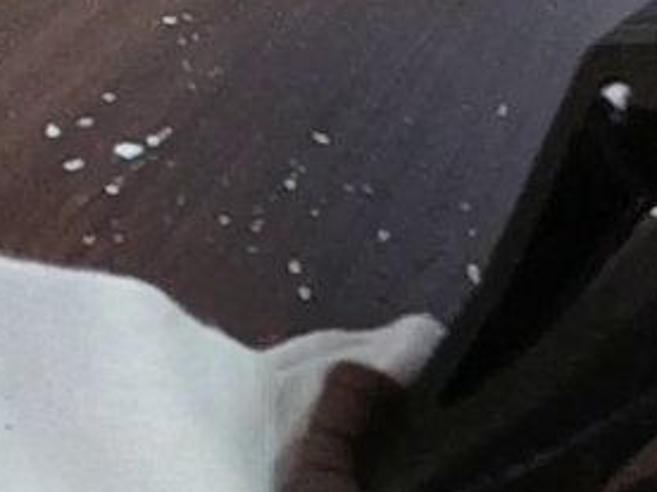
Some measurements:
(1) Depth difference? the point at (x=205, y=24) vs. the point at (x=370, y=329). Round it.
Solution: Around 2 inches, I think.
(2) Compared to the point at (x=363, y=212), how much farther from the lens is the point at (x=486, y=77)? Round it.
Solution: Around 2 inches deeper.
(3) Estimate the distance between the camera and the point at (x=165, y=414). Round it.
Solution: Around 4 inches.
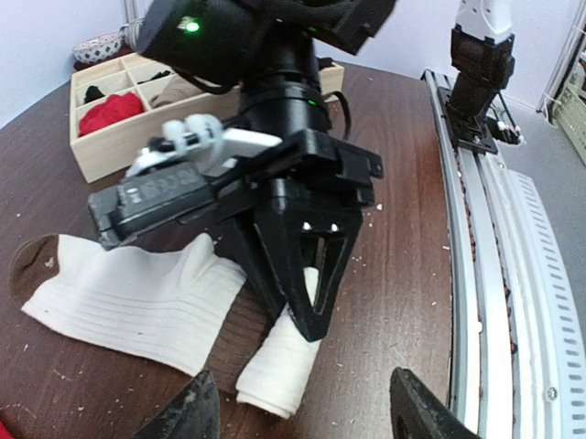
(4) Depth difference? the point at (x=521, y=76) vs. the point at (x=356, y=385). Round it.
Solution: Around 13 inches, I think.
(5) Compared to the point at (x=171, y=30), how much farther from the lens is the point at (x=551, y=161)? Round it.
Solution: Around 10 inches deeper.
(6) Estimate the distance between the camera and the point at (x=199, y=149). Round it.
Solution: Around 5 inches.
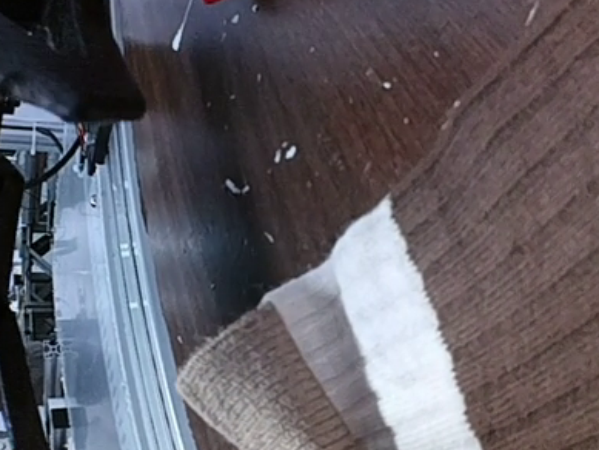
(7) Depth difference? the point at (x=108, y=165) vs. the point at (x=74, y=77). Round it.
Solution: Around 11 inches, I think.
(8) Compared to the point at (x=559, y=322), how much farther from the lens is the point at (x=31, y=407)? Round it.
Solution: Around 3 inches deeper.
(9) Estimate the distance between the camera and the point at (x=478, y=182). Round it.
Solution: Around 3 inches.
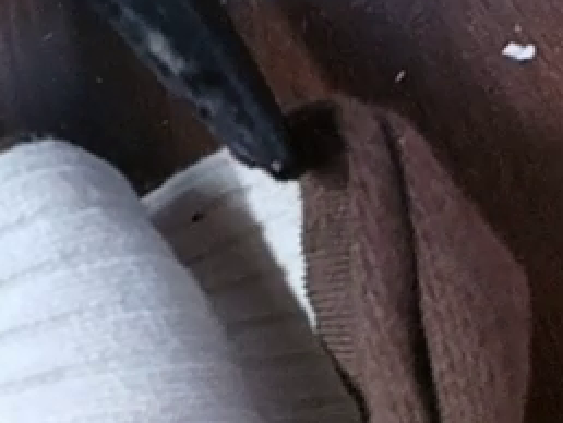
(10) Depth difference? the point at (x=92, y=40) vs. the point at (x=258, y=153). Round it.
Solution: Around 3 inches, I think.
(11) Estimate the distance between the camera and the point at (x=548, y=171). Round it.
Solution: Around 4 inches.
